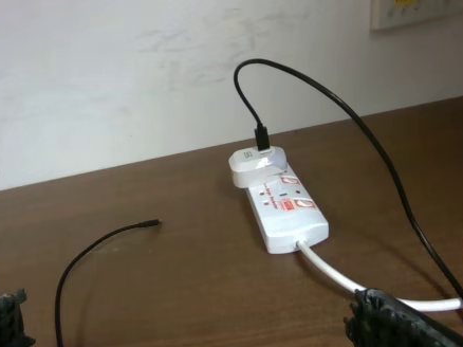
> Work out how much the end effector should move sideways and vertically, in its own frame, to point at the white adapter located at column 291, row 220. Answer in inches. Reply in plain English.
To center the white adapter located at column 291, row 220 on the tool axis, the gripper moves 4.0 in right and 4.0 in down.
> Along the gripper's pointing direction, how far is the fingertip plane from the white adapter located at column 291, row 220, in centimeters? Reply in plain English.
Counting only the direction the gripper points, the white adapter located at column 291, row 220 is ahead of the jaw tips by 23.2 cm.
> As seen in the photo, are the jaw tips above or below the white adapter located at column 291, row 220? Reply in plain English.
In the photo, the jaw tips are below the white adapter located at column 291, row 220.
